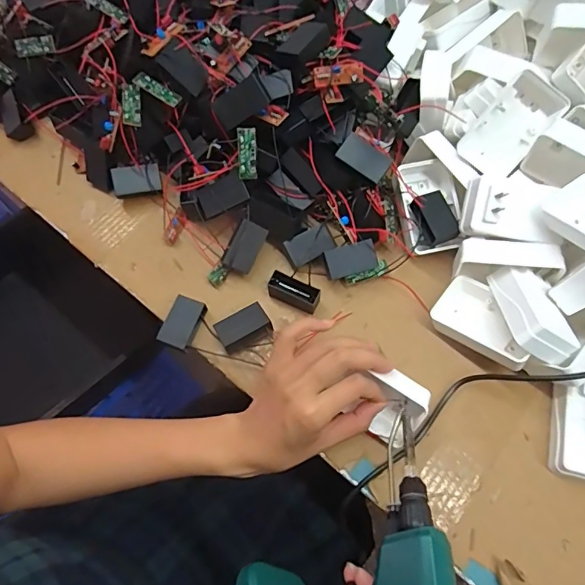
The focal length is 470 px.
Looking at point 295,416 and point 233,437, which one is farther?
point 233,437

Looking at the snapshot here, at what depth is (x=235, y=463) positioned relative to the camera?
1.263 ft

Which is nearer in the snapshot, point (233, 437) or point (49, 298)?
point (233, 437)

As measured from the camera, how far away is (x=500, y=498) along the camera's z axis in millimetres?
396

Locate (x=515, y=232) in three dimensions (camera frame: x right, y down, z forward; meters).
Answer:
(0.203, -0.054, 0.426)

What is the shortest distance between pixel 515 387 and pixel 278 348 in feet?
0.733

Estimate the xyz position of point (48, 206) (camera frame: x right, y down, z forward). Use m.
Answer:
(-0.265, -0.093, 0.509)

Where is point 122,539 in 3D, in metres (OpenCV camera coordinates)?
(-0.160, 0.234, 0.443)

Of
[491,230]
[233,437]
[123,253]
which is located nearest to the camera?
[233,437]

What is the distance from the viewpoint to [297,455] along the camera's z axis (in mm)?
382

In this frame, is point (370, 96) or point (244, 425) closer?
point (244, 425)

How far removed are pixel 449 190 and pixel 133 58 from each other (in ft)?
1.093

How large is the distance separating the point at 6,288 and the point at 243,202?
1.962 feet

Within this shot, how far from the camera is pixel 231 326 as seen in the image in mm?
445

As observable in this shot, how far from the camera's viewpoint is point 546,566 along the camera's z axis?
375mm

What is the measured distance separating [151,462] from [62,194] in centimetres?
31.1

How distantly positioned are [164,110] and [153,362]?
456 mm

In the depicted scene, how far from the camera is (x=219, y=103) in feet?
1.408

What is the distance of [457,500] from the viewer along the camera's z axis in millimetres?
395

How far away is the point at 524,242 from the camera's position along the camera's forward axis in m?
0.424

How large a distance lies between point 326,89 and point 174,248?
0.710 ft

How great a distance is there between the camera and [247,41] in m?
0.450

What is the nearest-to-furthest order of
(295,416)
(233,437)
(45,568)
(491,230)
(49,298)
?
(45,568) < (295,416) < (233,437) < (491,230) < (49,298)
